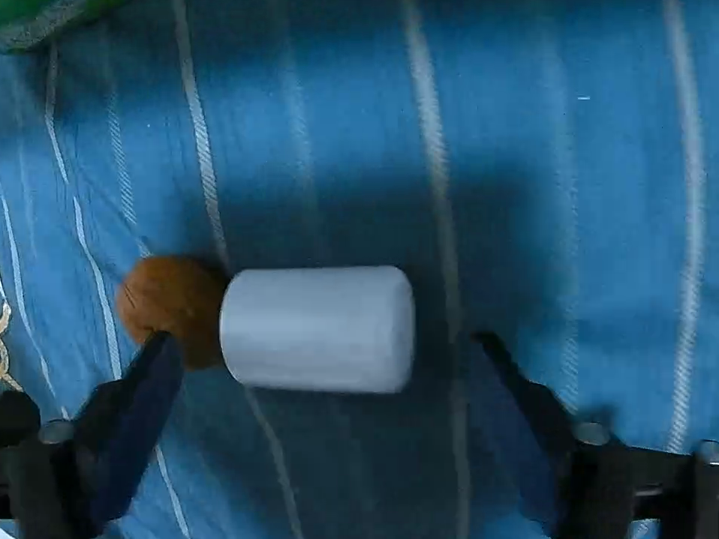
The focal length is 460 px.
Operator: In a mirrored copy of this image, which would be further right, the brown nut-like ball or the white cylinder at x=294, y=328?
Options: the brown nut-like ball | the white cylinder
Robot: the brown nut-like ball
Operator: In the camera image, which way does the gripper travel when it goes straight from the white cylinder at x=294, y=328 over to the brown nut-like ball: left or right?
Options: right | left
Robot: left
